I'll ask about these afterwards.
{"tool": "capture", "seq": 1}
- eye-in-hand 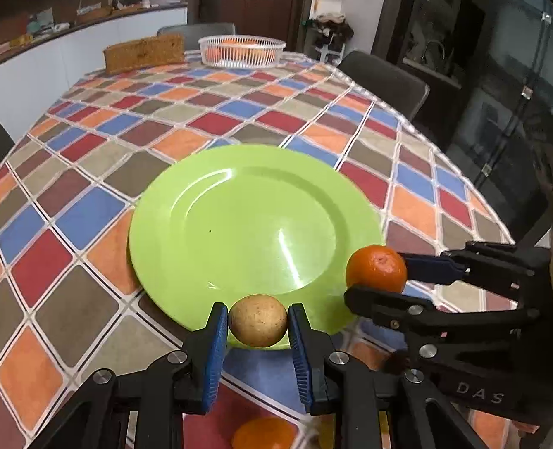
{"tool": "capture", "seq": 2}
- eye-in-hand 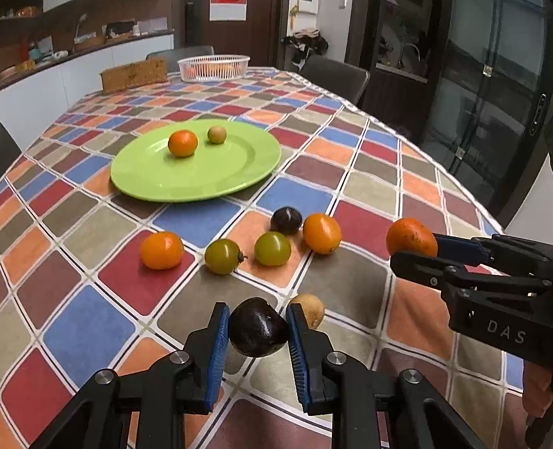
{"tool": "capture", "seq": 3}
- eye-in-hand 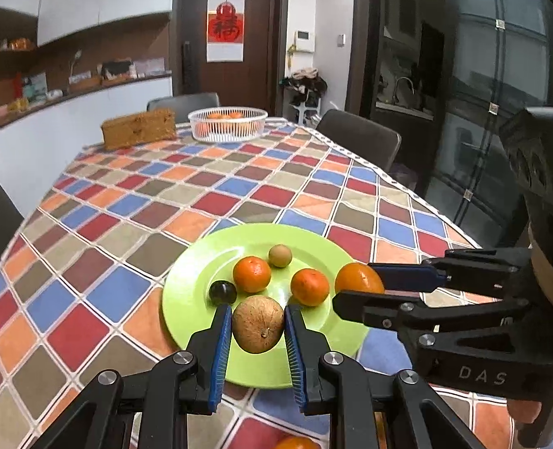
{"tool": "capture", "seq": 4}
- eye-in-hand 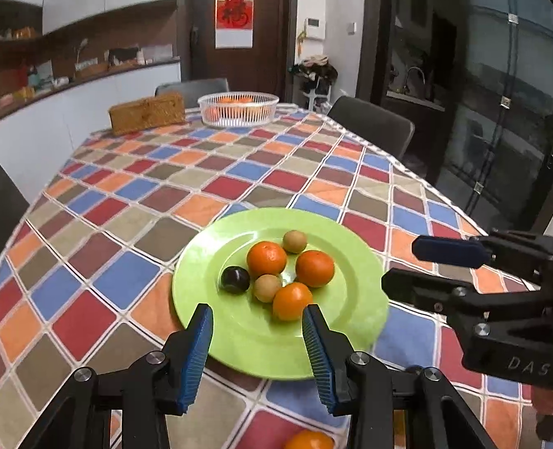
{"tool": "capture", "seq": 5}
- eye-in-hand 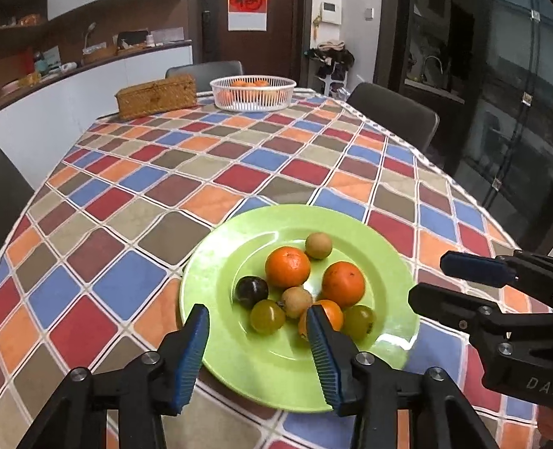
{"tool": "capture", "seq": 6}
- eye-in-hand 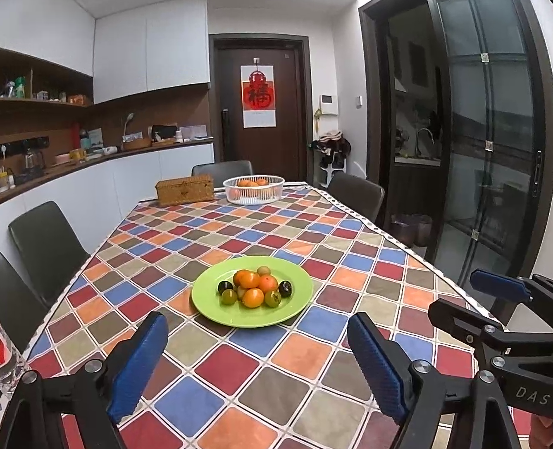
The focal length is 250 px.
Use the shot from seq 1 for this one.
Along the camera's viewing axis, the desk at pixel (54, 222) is 19 centimetres out.
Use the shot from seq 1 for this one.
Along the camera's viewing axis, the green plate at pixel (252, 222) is 22 centimetres out.
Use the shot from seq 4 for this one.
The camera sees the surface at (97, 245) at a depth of 28 centimetres.
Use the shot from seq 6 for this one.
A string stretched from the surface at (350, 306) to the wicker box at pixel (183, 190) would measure 86 centimetres.
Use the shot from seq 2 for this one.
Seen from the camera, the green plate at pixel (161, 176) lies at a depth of 28 centimetres.
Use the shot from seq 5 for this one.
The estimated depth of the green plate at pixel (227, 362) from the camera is 16 centimetres.
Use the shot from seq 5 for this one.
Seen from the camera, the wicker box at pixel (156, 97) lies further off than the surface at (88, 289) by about 43 centimetres.
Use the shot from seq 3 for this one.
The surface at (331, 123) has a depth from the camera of 83 centimetres.
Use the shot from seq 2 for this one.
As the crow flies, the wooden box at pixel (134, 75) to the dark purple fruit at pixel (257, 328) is 98 centimetres.
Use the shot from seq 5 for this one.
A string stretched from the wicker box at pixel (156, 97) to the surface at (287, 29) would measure 183 centimetres.
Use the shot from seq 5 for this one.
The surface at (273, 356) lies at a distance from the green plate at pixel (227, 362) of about 4 centimetres.
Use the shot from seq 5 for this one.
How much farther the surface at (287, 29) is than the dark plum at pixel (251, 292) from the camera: 158 centimetres.
